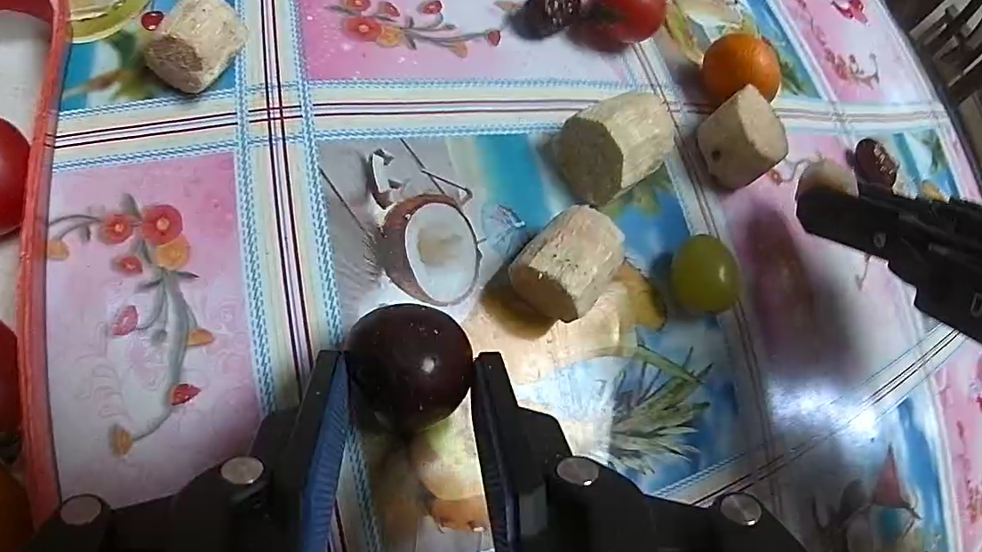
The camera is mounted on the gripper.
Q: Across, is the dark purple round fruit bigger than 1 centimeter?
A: Yes.
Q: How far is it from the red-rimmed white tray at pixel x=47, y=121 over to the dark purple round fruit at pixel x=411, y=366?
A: About 10.9 centimeters.
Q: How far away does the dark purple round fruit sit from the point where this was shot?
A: About 10.8 centimeters.
